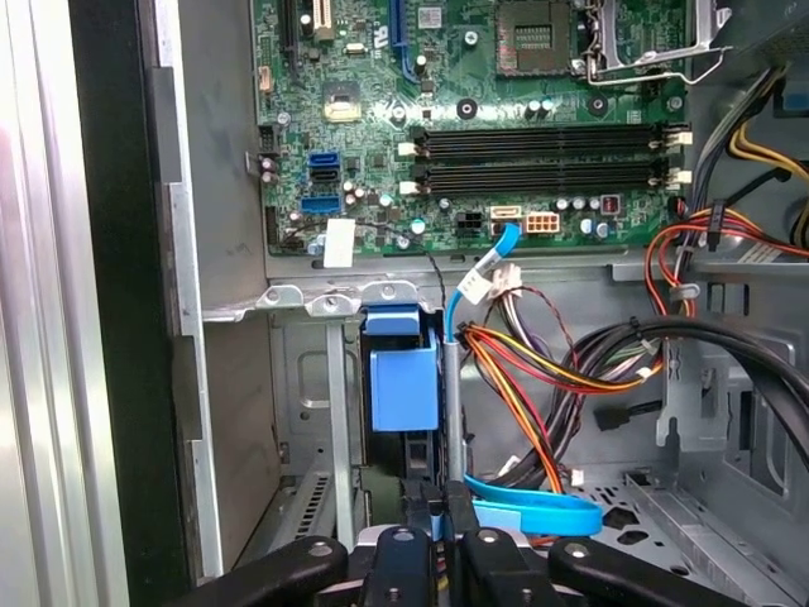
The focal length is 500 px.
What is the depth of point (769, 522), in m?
0.234
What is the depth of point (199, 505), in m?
0.153
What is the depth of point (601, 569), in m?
0.097
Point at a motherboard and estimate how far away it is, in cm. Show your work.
Position in the image: (436, 123)
Edge pixels: (259, 127), (683, 127)
Span in the image = 683 - 259 = 424 px
True span ~ 23.7 cm
Distance = focal length * true span / span in the image = 500 * 23.7 / 424 = 27.9 cm
